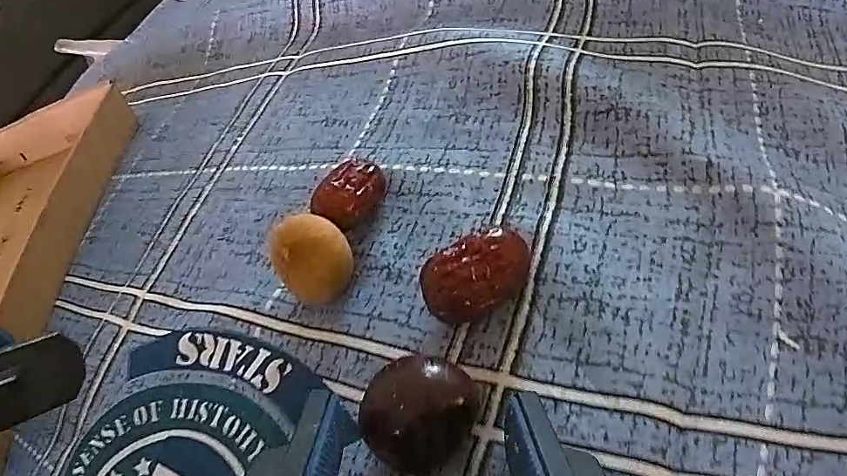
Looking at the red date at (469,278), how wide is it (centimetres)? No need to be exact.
About 2 cm across.
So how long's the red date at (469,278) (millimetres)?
31 mm.
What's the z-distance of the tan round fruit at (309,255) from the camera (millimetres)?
The camera is 158 mm from the tan round fruit at (309,255).
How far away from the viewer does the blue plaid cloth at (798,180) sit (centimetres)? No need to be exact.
Maybe 14 cm.
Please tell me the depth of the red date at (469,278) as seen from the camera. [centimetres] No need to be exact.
The camera is 14 cm from the red date at (469,278).
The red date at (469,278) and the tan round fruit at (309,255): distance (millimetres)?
Roughly 50 mm in a straight line.
